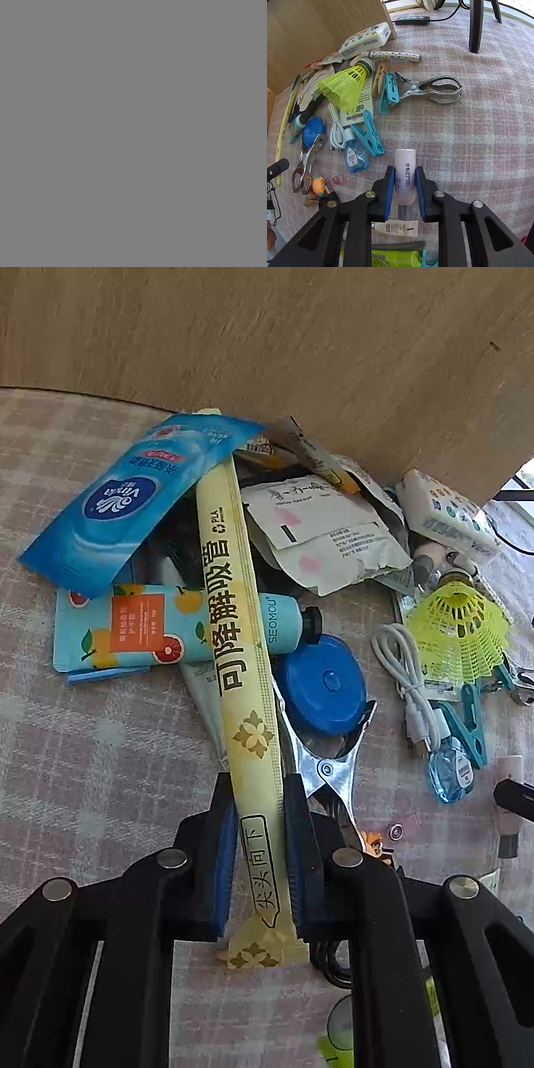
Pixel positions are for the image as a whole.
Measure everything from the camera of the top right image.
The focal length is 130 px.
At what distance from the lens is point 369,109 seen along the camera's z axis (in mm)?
157

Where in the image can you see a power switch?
(411, 20)

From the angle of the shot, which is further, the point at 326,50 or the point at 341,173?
the point at 326,50

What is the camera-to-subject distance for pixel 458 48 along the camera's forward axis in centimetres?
14.3

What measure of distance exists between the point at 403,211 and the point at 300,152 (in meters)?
0.225

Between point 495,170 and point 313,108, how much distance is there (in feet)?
0.937

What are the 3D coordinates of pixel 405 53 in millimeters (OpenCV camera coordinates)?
(6, -102, 141)

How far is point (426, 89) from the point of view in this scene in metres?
0.129

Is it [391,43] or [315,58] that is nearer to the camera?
[391,43]

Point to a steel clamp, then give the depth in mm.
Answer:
[429,90], 123 mm

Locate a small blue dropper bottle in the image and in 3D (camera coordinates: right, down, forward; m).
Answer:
(354,155), at (-0.052, 0.024, 0.138)

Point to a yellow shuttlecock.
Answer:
(343, 84)

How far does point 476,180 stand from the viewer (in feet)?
0.361

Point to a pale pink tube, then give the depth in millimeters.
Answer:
[405,170], 112 millimeters

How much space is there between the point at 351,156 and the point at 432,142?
0.298 ft

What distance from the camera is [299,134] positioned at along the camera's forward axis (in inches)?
7.91

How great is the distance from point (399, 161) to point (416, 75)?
0.109 m

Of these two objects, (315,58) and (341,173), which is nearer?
(341,173)

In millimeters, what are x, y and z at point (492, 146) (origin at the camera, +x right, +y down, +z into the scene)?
(98, 13, 112)

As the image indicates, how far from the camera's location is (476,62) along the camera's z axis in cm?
13.2

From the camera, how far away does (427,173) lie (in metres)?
0.128

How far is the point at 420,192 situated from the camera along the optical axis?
84 mm

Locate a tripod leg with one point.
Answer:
(475, 24)
